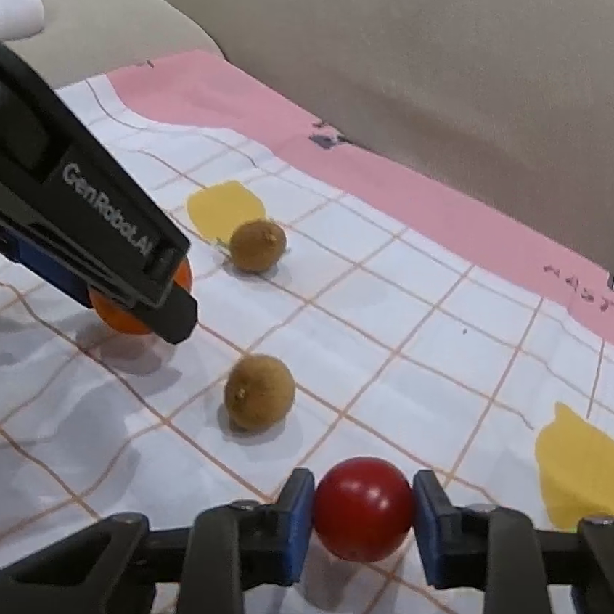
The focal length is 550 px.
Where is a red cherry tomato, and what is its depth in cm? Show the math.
Pixel: (363, 505)
Opposite edges: (359, 561), (368, 457)
Size in the image = sqrt((368 - 359)^2 + (561 - 457)^2) = 104 px
Physical size: about 2.6 cm
Distance from the camera = focal length * physical size / size in the image = 550 * 2.6 / 104 = 13.8 cm
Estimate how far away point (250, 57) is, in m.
0.503
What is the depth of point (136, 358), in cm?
20.6
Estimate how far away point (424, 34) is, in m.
0.429
